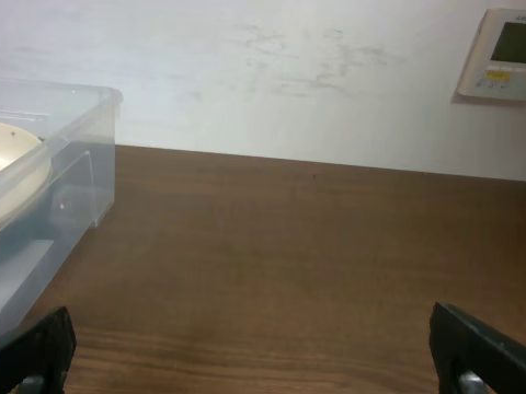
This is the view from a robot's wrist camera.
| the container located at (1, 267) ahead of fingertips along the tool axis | 12.6 centimetres |
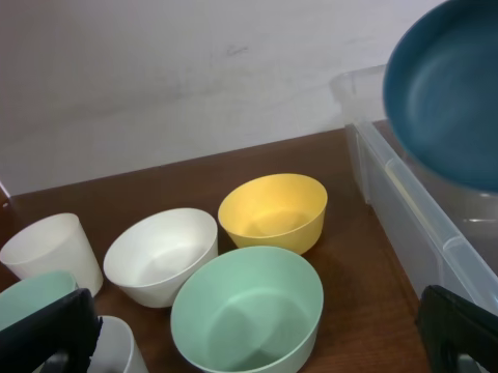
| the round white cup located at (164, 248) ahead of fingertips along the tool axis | 25.0 centimetres |
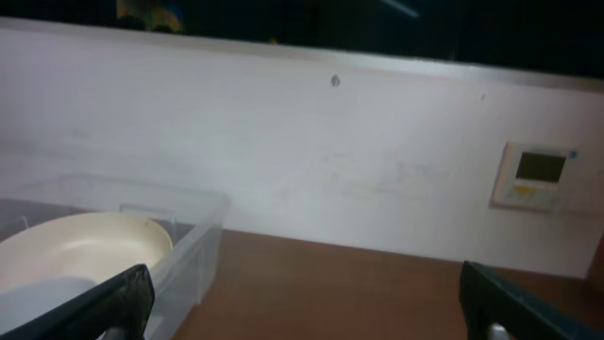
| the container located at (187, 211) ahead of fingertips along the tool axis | 33.3 centimetres |
